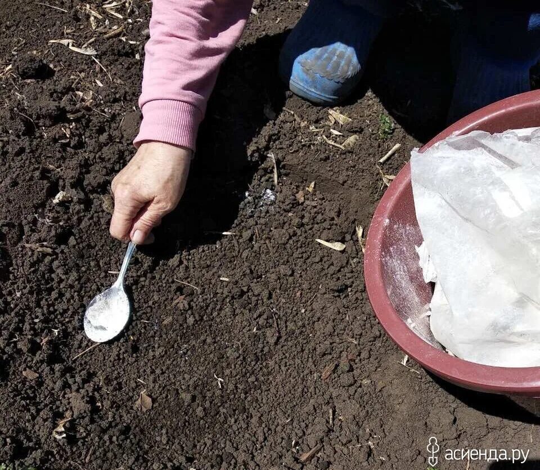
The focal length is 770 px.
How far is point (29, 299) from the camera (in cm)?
81.9
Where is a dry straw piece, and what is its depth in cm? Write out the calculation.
Position in the image: (73, 48)
Opposite edges: (50, 39), (96, 53)
Apparent span = sqrt((96 - 50)^2 + (53 - 39)^2) = 48 px
Real span ≈ 5.9 cm
Distance from the camera = focal length * real span / apparent span = 770 * 5.9 / 48 = 94.6 cm
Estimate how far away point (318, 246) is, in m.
0.886
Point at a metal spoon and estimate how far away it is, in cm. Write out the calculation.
Position in the image: (109, 308)
Opposite edges: (95, 340), (134, 244)
Apparent span = sqrt((134 - 95)^2 + (340 - 244)^2) = 104 px
Real span ≈ 11.3 cm
Distance from the camera = focal length * real span / apparent span = 770 * 11.3 / 104 = 83.7 cm
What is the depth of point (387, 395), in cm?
82.8
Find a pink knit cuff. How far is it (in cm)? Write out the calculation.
Position in the image: (169, 122)
Opposite edges: (140, 123), (200, 122)
Apparent span = sqrt((200 - 140)^2 + (123 - 122)^2) = 60 px
Real span ≈ 6.3 cm
Distance from the camera = focal length * real span / apparent span = 770 * 6.3 / 60 = 80.8 cm
